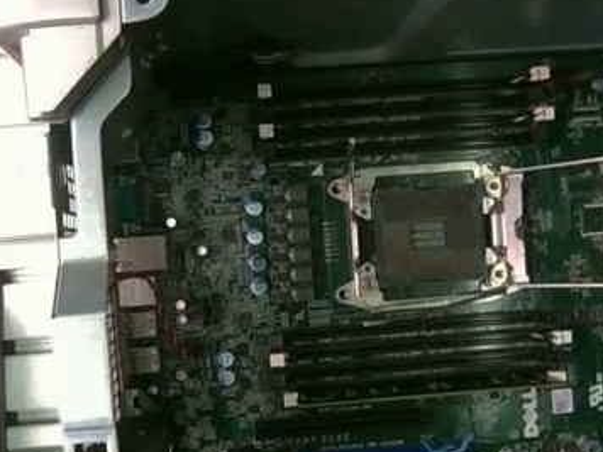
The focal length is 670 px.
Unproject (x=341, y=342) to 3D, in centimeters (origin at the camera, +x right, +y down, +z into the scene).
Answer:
(2.1, 6.2, 35.4)

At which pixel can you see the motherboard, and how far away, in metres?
(248, 276), 0.351 metres

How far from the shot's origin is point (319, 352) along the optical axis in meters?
0.35

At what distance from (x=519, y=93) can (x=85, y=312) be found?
267 mm

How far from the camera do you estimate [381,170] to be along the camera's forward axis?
36.3 cm

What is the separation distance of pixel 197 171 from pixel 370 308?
11.6cm

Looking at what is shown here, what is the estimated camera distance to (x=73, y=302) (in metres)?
0.20

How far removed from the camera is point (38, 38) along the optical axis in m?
0.20

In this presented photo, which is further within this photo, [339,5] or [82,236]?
[339,5]

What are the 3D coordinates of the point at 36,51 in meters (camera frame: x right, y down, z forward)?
(-0.082, -0.054, 0.201)

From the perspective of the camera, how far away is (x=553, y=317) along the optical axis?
36.3cm

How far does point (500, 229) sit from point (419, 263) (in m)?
0.05

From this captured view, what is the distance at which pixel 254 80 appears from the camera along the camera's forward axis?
0.35 metres

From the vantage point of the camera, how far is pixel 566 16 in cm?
32.0

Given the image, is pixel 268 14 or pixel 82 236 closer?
pixel 82 236

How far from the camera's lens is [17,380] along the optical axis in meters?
0.35

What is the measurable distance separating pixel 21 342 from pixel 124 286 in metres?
0.09

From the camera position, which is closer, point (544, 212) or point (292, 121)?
point (292, 121)

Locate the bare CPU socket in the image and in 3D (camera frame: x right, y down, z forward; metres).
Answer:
(425,234), at (0.065, 0.005, 0.363)
